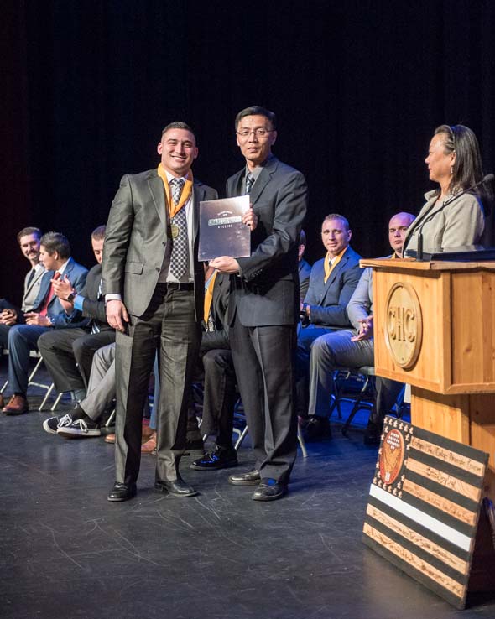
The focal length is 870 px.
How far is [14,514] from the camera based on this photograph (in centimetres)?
369

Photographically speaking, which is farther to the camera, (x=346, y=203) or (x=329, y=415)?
(x=346, y=203)

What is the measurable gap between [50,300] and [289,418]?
3045 mm

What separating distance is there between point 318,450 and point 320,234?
3.06m

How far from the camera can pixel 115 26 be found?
8.45 metres

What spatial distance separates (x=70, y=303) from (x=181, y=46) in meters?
3.47

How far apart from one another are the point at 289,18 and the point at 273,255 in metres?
4.34

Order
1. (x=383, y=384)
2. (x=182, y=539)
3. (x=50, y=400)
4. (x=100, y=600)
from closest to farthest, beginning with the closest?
(x=100, y=600) → (x=182, y=539) → (x=383, y=384) → (x=50, y=400)

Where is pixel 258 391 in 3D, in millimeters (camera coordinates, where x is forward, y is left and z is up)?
(4016, -52, -376)

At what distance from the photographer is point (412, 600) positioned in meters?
2.66

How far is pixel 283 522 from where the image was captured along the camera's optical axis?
11.5 feet

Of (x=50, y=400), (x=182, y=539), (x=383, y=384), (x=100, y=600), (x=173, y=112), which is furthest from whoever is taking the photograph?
(x=173, y=112)

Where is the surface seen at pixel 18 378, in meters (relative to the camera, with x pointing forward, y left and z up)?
(6.37, 1.67, -0.50)

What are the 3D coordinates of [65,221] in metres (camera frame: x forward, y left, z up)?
(8.73, 1.81, 0.88)

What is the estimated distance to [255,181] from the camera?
3.95 metres

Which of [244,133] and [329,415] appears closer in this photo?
[244,133]

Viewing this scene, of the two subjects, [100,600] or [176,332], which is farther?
[176,332]

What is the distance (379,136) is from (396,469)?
14.2ft

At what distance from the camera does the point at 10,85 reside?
28.4 feet

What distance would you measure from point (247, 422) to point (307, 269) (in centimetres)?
235

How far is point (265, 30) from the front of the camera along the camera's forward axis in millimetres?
7668

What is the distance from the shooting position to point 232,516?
361cm

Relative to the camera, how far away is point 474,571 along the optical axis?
106 inches
